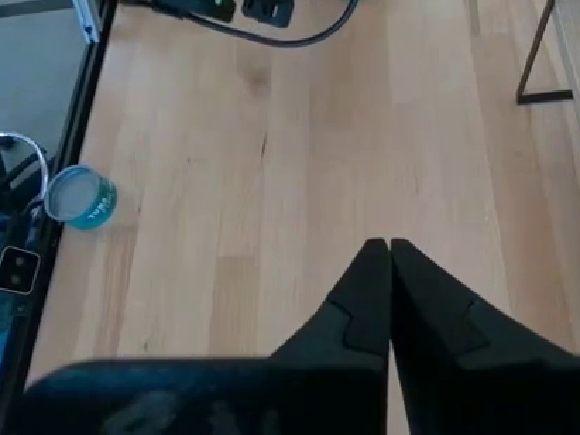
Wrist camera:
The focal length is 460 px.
What is the distance between the camera and the can located at 81,198, in cm? Reply in plain English.
The range from the camera to the can located at 81,198 is 48.9 centimeters.
gripper aperture needed for the can located at 81,198, in cm? Reply in plain English.
For the can located at 81,198, the width is 7.4 centimeters.
